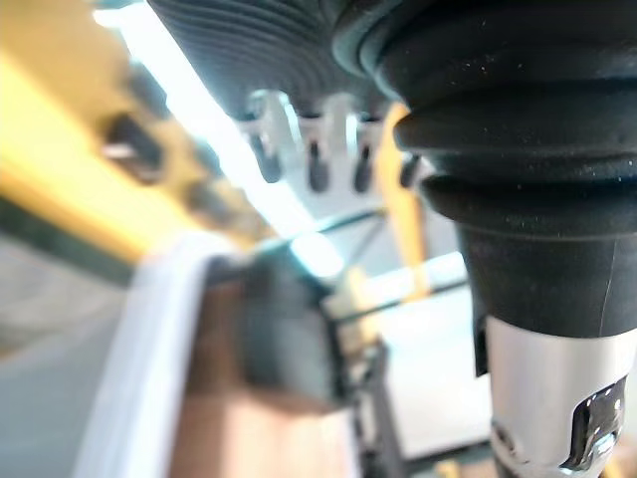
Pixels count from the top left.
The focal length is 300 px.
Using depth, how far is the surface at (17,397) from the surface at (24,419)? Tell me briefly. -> It's about 2.5cm.
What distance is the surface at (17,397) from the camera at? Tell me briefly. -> I'd estimate 19.3cm.
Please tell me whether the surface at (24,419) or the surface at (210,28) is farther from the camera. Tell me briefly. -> The surface at (24,419) lies farther out.
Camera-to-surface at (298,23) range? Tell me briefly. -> I'd estimate 6.3cm.
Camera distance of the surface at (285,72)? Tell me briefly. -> Maybe 7.8cm.
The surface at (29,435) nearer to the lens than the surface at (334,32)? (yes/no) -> No
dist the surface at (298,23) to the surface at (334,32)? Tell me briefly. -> roughly 1.0cm
